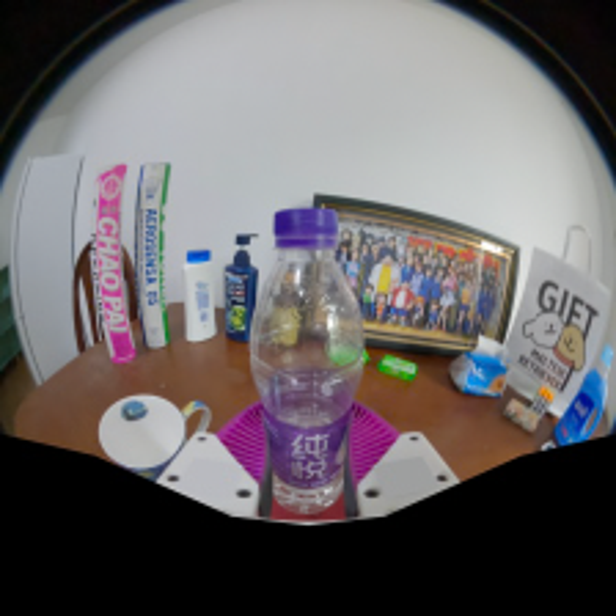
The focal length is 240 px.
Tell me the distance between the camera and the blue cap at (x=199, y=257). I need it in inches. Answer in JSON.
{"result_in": 17.8}
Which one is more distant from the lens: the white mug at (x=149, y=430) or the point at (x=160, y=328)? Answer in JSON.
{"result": "point at (x=160, y=328)"}
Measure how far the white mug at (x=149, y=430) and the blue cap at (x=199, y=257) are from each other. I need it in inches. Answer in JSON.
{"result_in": 14.1}
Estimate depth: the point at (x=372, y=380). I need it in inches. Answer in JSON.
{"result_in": 17.9}
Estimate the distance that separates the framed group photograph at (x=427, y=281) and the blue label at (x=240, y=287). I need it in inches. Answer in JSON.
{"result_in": 17.2}
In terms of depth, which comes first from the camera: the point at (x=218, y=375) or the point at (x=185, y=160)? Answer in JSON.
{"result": "point at (x=218, y=375)"}
